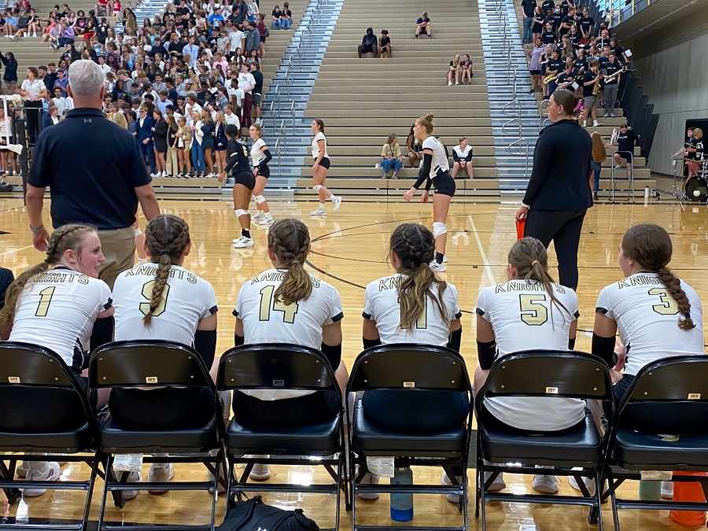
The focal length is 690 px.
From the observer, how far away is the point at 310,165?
17125 millimetres

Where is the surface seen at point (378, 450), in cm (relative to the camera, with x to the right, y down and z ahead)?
(9, 69, 258)

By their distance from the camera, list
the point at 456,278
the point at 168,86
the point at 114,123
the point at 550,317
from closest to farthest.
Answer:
1. the point at 550,317
2. the point at 114,123
3. the point at 456,278
4. the point at 168,86

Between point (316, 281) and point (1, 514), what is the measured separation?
1.63 metres

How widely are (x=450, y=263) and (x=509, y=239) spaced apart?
2055 mm

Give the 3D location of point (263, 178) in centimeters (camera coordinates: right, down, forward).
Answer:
(-132, -127, 1005)

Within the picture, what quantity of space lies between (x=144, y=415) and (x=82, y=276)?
0.67 meters

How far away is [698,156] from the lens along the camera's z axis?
563 inches

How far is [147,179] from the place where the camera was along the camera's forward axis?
3855 millimetres

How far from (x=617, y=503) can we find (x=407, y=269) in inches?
47.1

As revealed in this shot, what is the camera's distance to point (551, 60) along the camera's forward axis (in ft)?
58.0

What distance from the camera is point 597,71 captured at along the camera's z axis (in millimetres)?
16734

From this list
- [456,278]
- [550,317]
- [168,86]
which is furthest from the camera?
[168,86]

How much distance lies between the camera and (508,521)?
9.30ft

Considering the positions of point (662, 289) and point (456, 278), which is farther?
point (456, 278)

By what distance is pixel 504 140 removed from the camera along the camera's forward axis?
57.2ft

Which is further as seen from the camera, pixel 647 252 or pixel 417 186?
pixel 417 186

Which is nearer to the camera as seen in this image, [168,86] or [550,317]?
[550,317]

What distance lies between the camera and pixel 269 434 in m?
2.61

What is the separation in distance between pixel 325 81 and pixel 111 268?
55.1ft

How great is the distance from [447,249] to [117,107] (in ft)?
33.5

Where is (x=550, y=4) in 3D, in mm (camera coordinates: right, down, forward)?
(5672, -7548, 19984)

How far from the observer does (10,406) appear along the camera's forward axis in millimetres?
2625
